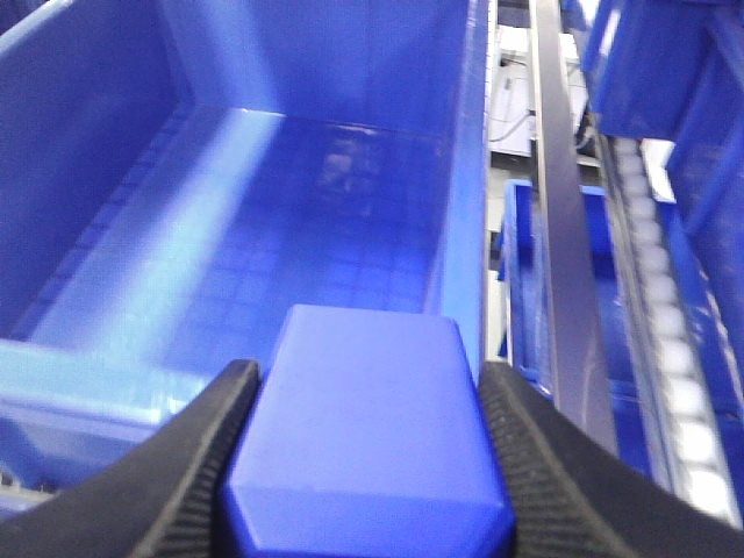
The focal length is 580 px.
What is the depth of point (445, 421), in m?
0.095
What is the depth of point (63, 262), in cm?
49.3
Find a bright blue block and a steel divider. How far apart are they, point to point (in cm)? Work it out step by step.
Bright blue block: at (366, 430), depth ≈ 8.9 cm
Steel divider: at (557, 233), depth ≈ 52.1 cm
Difference across the image ≈ 17.3 cm
Depth difference = 52.1 − 8.9 = 43.2 cm
Straight-line distance = √(difference across the image² + depth difference²) = √(17.3² + 43.2²) = 46.5 cm
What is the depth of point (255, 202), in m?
0.560
